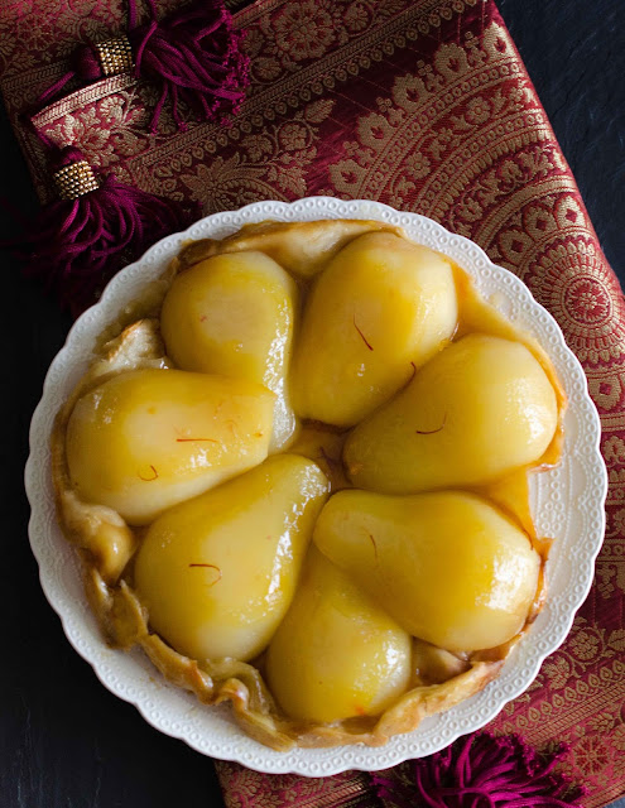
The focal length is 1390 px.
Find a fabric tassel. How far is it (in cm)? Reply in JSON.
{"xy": [92, 231], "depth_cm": 69.7}
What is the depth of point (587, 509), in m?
0.645
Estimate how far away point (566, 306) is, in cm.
71.0
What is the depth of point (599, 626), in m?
0.689
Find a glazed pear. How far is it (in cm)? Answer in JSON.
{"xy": [436, 563], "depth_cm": 56.5}
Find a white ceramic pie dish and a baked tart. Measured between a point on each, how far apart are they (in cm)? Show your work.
White ceramic pie dish: pixel (551, 510), depth ≈ 64.7 cm
Baked tart: pixel (313, 481), depth ≈ 59.7 cm
Difference across the image ≈ 11.2 cm
Depth difference = 64.7 - 59.7 = 5.0 cm
Total distance = sqrt(difference across the image^2 + depth difference^2) = sqrt(11.2^2 + 5.0^2) = 12.3 cm
